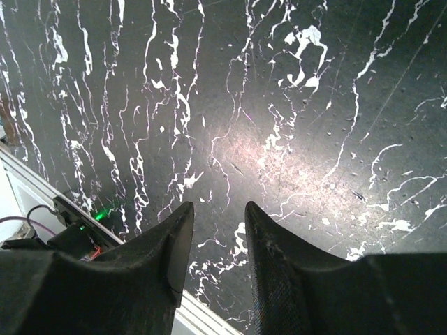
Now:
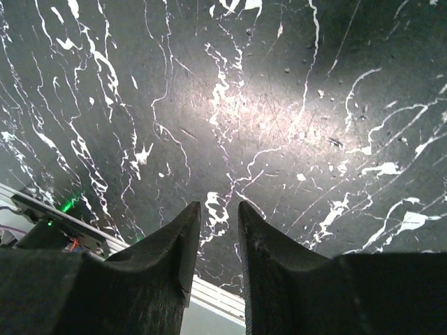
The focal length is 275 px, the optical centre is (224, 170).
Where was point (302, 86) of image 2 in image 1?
[338, 147]
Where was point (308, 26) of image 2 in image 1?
[350, 105]
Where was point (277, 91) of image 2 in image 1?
[318, 148]
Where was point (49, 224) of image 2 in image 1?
[81, 228]
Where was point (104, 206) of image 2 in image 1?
[138, 220]
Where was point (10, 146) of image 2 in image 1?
[74, 153]
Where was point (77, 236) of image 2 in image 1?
[101, 245]
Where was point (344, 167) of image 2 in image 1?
[364, 218]
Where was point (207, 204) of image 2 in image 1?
[236, 233]
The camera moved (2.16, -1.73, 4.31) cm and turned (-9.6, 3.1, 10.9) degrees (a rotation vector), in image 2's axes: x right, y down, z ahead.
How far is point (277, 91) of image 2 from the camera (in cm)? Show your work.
In image 1: (318, 148)
Lens distortion: small
Corrected for the turn = (318, 148) rotated by (9.6, -3.1, -10.9) degrees = (294, 85)
Shift in x = 294 − 277 = 17 px
Pixels from centre = 294 − 224 = 70 px
Depth = (focal length × move right − pixels from centre × move ahead) / shift = (275 × 2.16 − 70 × 4.31) / 17 = (594 − 301.7) / 17 = 292.3 / 17 = 17.2 cm
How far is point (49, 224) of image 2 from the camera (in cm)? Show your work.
In image 1: (81, 228)
Lens distortion: small
Corrected for the turn = (81, 228) rotated by (9.6, -3.1, -10.9) degrees = (76, 209)
Shift in x = 76 − 49 = 27 px
Pixels from centre = 76 − 224 = -148 px
Depth = (focal length × move right − pixels from centre × move ahead) / shift = (275 × 2.16 − (-148) × 4.31) / 27 = (594 − (-637.88)) / 27 = 1231.88 / 27 = 45.6 cm
